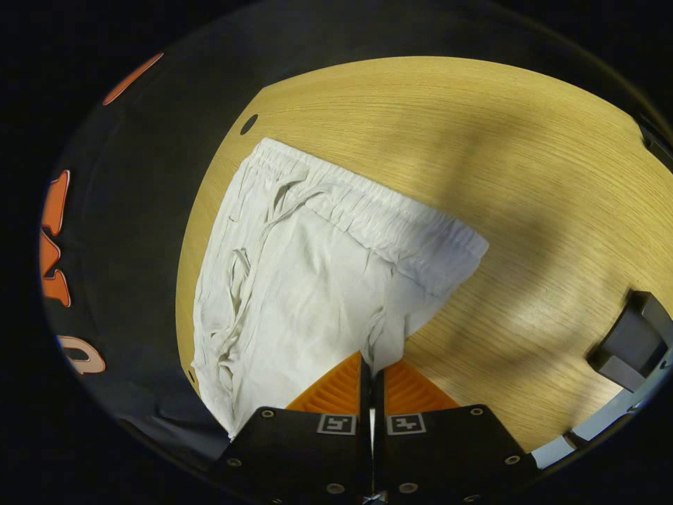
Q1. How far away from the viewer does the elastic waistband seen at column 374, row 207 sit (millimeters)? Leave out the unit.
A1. 157

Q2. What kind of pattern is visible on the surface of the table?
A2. A fine wood grain

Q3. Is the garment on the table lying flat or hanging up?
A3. The garment is lying flat on the table, with some creases.

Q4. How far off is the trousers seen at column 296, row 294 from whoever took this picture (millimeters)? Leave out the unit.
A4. 188

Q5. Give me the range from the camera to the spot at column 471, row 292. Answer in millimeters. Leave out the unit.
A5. 110

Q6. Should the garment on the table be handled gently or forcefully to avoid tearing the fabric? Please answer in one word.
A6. Gently

